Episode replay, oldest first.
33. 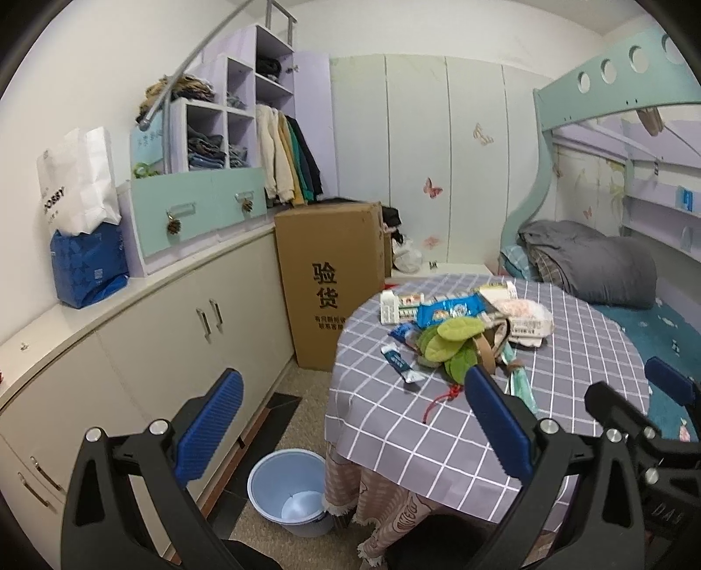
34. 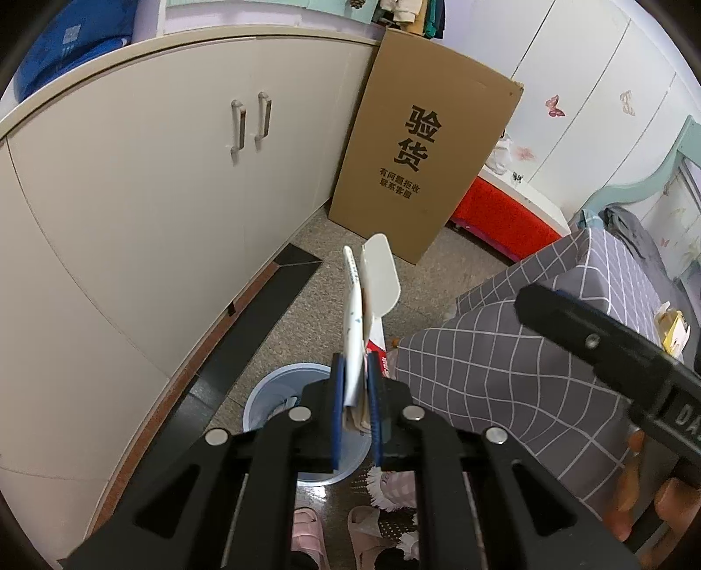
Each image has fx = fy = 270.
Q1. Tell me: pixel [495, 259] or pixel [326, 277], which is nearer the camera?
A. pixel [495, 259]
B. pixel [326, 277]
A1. B

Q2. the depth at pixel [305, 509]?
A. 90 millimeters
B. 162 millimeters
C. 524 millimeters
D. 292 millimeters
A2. C

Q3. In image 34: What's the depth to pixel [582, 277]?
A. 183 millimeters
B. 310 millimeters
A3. A

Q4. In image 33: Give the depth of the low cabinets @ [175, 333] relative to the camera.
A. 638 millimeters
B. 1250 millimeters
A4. A

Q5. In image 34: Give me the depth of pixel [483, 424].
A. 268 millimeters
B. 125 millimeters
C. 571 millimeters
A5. A

